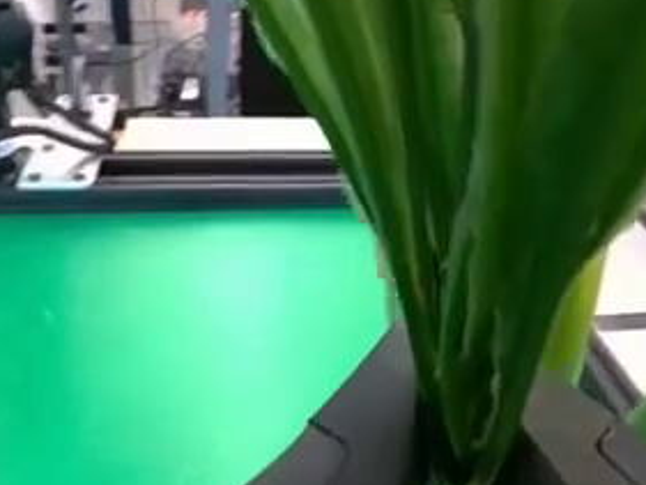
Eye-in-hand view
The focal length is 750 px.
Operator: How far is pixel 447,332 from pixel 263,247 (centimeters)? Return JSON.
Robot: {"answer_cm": 43.5}
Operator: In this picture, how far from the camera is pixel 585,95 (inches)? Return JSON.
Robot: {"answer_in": 2.6}
